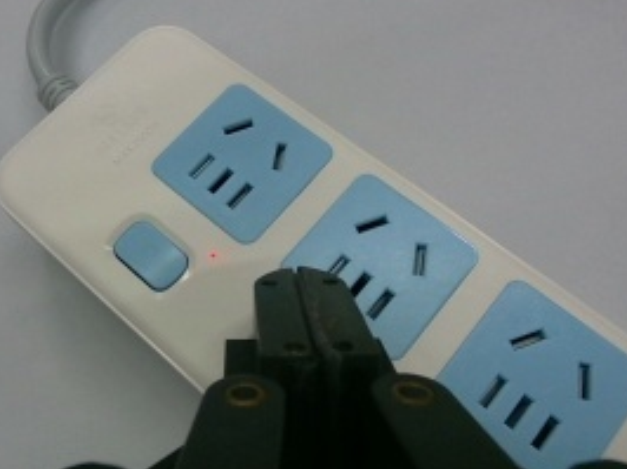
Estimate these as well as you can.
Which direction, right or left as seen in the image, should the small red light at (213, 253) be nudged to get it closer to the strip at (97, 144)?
left
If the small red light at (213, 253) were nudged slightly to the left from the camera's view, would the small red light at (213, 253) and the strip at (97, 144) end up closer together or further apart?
closer together
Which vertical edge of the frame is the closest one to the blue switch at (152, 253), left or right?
left
